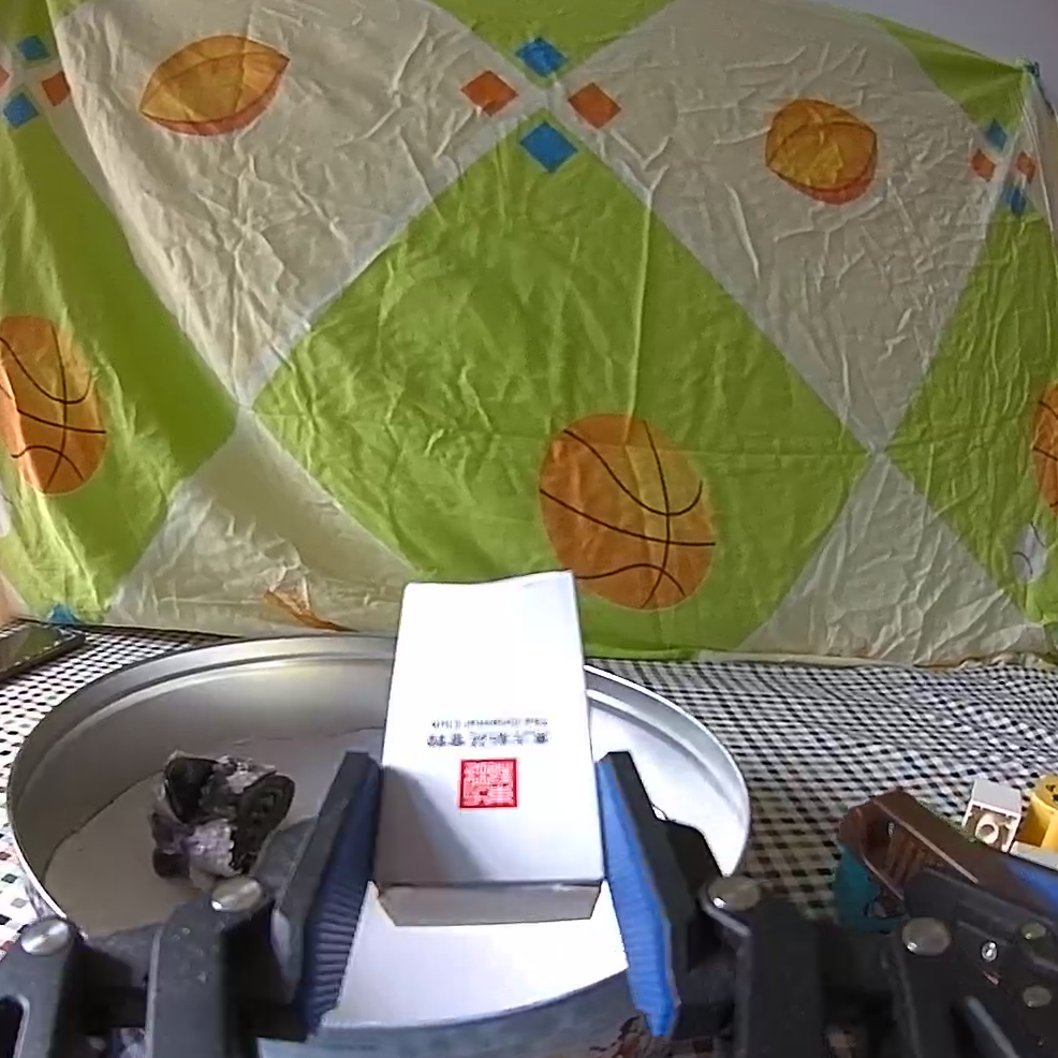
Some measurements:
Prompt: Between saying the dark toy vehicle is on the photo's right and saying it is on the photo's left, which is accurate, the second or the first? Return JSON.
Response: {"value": "the second"}

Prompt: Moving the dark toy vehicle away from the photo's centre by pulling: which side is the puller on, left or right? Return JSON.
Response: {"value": "left"}

